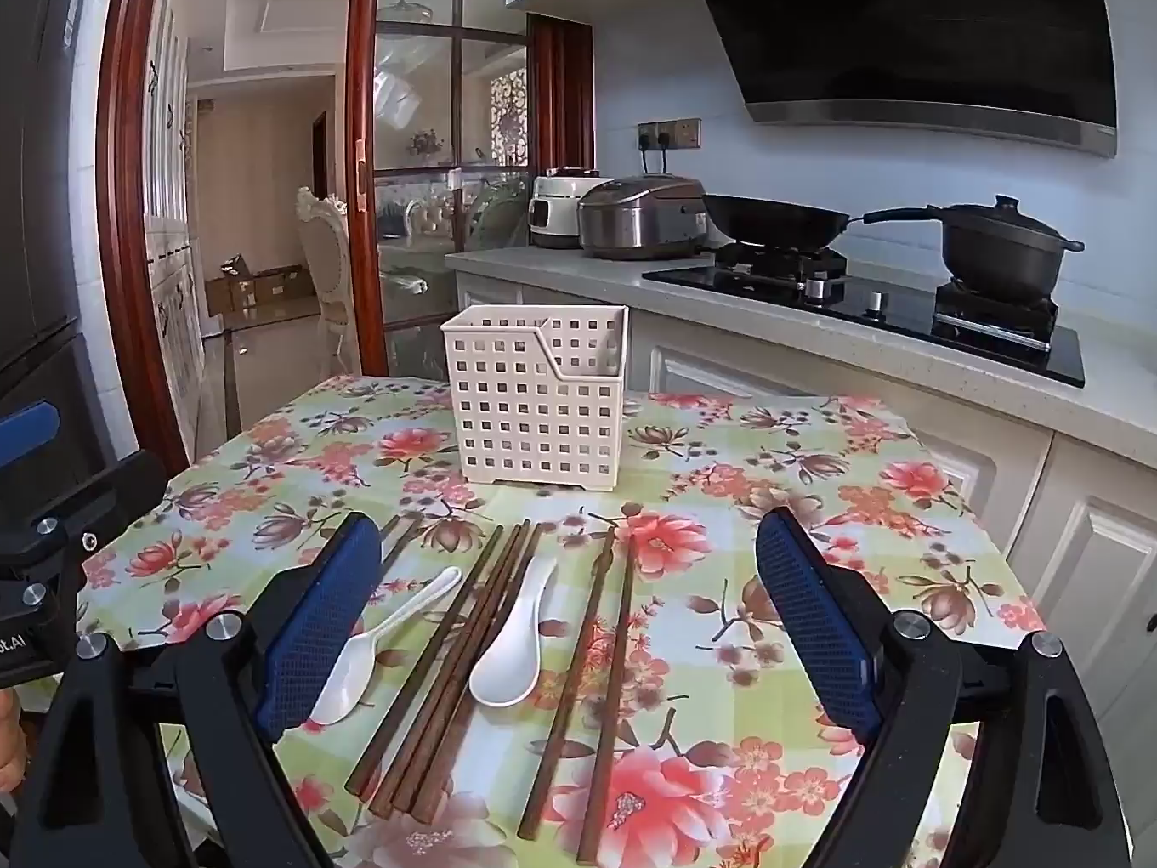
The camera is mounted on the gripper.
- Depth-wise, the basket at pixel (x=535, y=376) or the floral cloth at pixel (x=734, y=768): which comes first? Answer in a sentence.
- That would be the floral cloth.
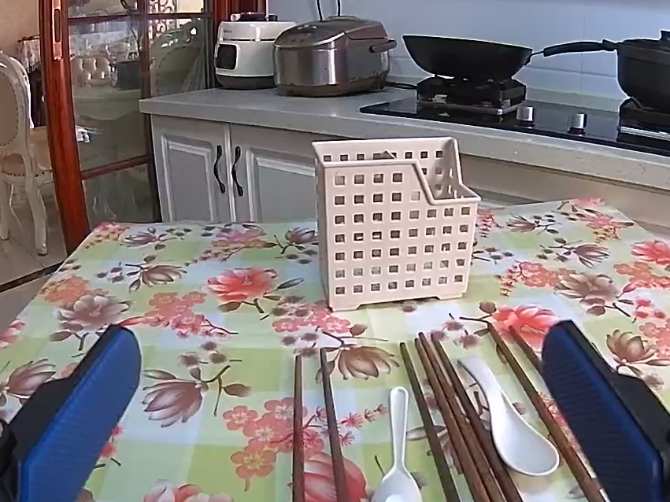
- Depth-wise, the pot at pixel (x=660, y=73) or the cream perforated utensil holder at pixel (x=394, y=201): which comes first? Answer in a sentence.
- That would be the cream perforated utensil holder.
